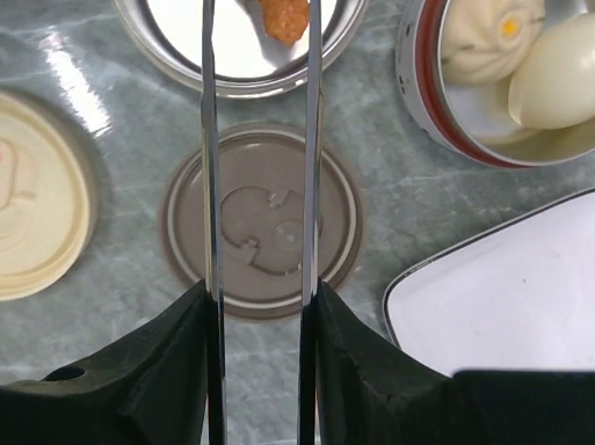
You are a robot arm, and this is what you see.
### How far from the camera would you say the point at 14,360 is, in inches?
Approximately 11.1 in.

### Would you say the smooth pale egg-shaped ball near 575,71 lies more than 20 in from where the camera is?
no

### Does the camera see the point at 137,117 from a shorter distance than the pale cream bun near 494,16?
no

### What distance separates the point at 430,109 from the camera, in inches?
8.7 in or so.

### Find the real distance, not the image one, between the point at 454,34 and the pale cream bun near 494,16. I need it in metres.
Estimated: 0.018 m.

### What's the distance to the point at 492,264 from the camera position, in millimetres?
Estimated at 276 mm.

